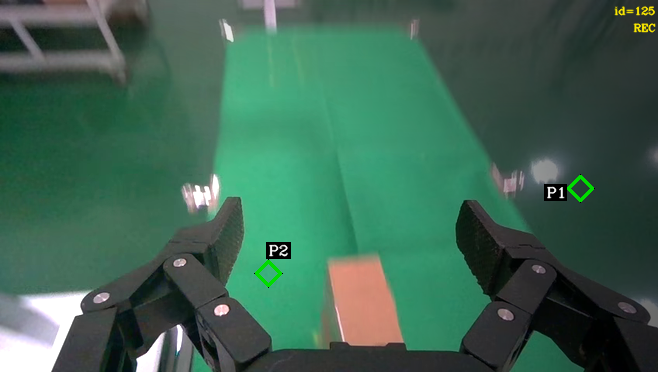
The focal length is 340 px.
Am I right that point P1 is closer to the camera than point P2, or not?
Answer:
No.
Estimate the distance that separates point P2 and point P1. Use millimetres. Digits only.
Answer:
734
